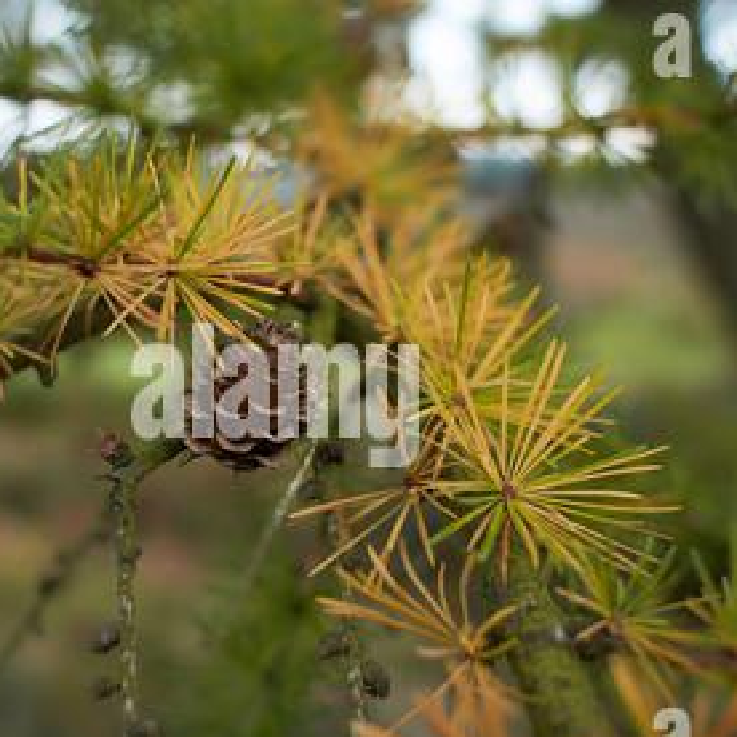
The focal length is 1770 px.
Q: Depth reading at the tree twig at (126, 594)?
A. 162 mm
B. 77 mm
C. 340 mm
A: C. 340 mm
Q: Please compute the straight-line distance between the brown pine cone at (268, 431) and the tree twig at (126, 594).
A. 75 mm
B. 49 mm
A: B. 49 mm
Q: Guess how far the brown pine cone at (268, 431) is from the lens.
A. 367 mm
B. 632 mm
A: A. 367 mm
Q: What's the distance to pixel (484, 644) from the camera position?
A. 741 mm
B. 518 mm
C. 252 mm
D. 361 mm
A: D. 361 mm
